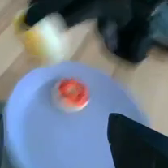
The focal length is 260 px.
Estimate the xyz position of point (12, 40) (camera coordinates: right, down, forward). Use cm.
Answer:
(-11.3, -6.8, 40.5)

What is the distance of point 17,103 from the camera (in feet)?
1.075

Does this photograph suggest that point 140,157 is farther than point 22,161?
No

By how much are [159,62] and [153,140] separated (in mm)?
432

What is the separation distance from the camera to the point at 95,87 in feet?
1.293

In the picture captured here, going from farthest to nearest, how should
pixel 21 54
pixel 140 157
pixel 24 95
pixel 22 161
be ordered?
pixel 21 54, pixel 24 95, pixel 22 161, pixel 140 157

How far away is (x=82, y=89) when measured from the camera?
375mm

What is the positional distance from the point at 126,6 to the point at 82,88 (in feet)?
0.580

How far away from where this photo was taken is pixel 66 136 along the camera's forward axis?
0.342m

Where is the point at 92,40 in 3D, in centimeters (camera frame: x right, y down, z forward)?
(1.2, -7.6, 47.1)

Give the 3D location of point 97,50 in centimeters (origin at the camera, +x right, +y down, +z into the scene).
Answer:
(2.1, -5.7, 46.1)

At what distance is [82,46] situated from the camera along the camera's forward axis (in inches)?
17.82

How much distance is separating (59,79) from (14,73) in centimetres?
6.7

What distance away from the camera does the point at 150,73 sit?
1.562 feet

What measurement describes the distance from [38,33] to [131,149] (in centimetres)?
9.4

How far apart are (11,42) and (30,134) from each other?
0.521ft

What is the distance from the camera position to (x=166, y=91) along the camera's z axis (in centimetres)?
46.6

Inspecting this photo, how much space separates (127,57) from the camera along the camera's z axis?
0.852ft

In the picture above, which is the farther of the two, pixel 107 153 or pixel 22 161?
pixel 107 153

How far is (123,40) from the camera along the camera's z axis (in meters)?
0.254

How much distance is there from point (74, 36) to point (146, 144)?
15.43 inches

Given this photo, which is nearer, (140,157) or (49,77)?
(140,157)

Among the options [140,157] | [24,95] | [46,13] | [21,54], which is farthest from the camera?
[21,54]
